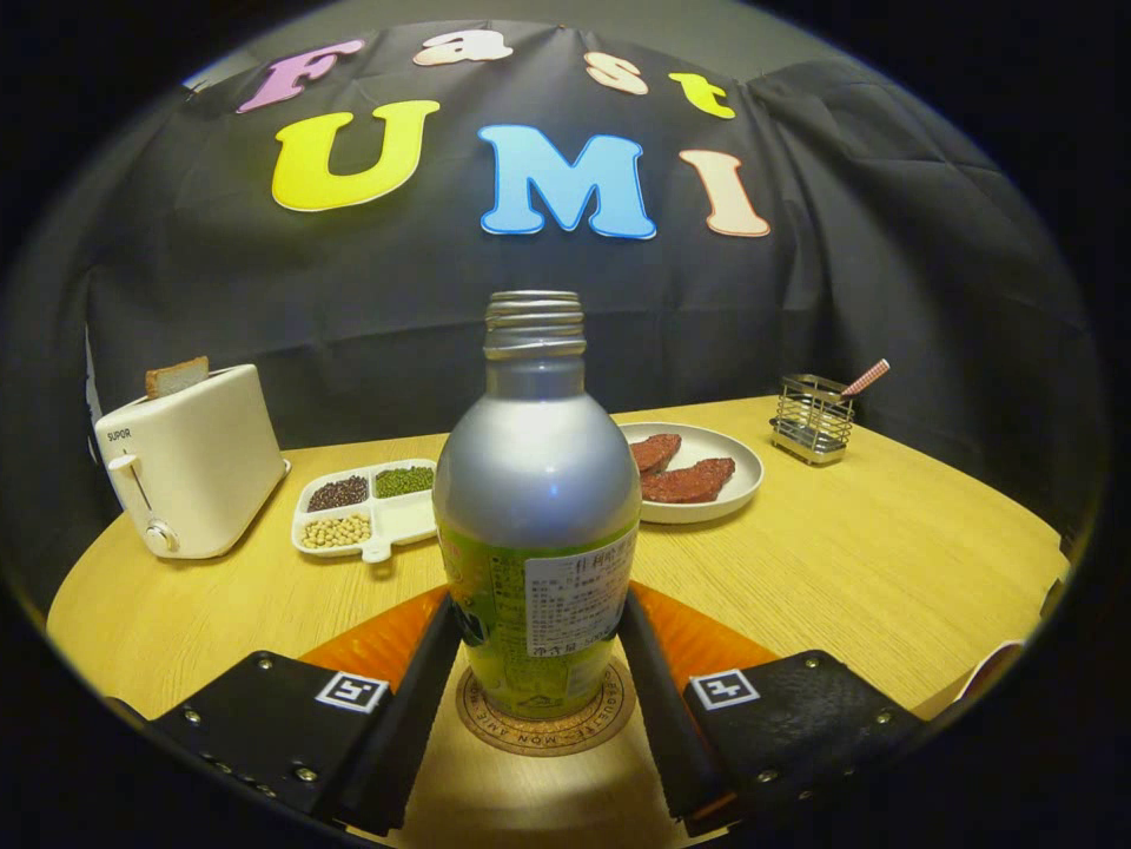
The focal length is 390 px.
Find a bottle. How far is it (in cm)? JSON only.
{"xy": [537, 475], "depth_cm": 8.8}
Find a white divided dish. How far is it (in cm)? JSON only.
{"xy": [402, 517], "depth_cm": 31.9}
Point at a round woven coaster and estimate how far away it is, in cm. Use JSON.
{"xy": [511, 729], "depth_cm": 12.1}
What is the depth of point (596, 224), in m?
0.566
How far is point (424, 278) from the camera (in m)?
0.519
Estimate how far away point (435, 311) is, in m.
0.542
